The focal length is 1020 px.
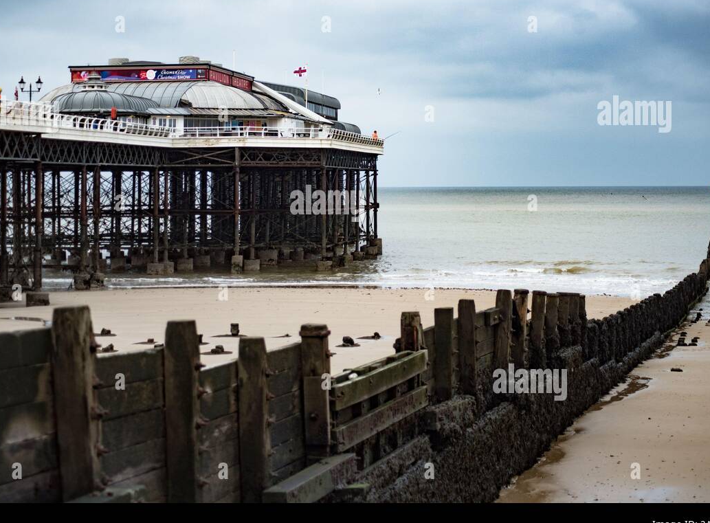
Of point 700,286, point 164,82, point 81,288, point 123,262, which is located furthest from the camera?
point 164,82

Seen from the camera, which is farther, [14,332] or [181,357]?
[181,357]

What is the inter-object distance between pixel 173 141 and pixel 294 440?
43.1 m

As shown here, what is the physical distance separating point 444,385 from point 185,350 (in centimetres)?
639

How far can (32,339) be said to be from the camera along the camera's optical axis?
6585 mm

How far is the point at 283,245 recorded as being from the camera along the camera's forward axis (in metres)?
57.9

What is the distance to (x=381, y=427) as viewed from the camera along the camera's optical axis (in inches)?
435

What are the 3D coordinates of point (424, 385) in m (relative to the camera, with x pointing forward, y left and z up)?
(12.92, -0.87, -1.56)

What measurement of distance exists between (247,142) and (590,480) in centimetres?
3890

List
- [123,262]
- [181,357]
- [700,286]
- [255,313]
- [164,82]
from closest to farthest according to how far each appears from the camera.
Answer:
[181,357]
[255,313]
[700,286]
[123,262]
[164,82]

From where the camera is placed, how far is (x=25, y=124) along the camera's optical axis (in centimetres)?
3166

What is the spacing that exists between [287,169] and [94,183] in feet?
59.9

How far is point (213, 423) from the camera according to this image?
8.31 metres

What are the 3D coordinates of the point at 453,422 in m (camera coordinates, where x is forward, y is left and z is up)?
(13.25, -1.27, -2.07)

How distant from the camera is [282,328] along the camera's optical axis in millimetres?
24604

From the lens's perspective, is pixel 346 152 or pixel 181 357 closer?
pixel 181 357

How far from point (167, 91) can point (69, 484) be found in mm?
57244

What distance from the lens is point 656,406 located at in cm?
1895

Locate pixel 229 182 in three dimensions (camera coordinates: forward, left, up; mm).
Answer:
(73346, 9028, 5704)

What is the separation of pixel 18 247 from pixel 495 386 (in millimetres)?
22498

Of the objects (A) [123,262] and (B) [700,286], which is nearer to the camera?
(B) [700,286]

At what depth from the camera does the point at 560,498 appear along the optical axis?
44.0ft

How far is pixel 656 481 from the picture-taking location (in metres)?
13.7
